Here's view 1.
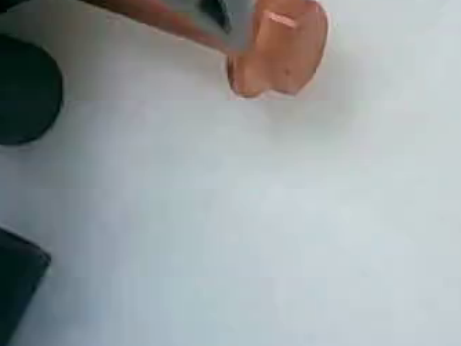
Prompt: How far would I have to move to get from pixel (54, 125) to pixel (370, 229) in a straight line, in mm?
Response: 121 millimeters

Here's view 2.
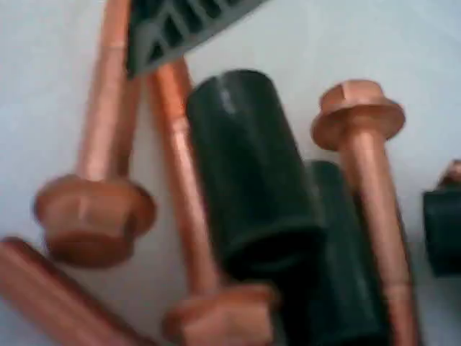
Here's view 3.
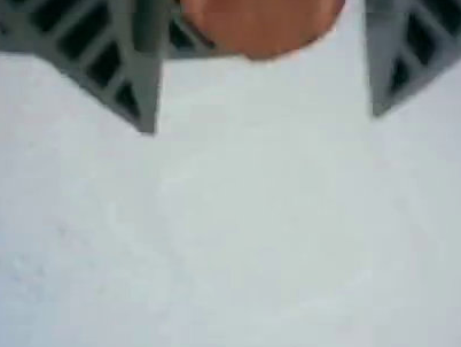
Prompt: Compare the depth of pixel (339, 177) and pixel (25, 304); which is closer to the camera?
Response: pixel (25, 304)

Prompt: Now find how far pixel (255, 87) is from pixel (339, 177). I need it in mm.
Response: 79 millimeters

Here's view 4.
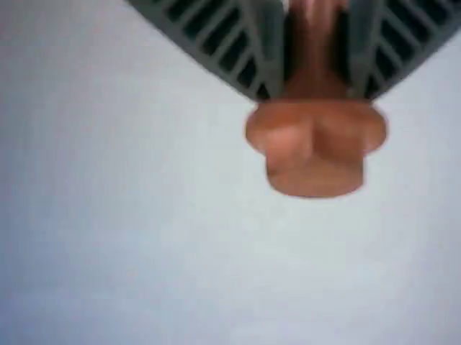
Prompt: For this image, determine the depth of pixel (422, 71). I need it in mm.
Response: 210 millimeters

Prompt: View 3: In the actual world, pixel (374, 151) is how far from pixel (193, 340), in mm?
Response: 169 millimeters

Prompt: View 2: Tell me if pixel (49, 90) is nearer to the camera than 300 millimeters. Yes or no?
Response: yes

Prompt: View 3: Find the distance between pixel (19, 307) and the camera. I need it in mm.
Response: 249 millimeters

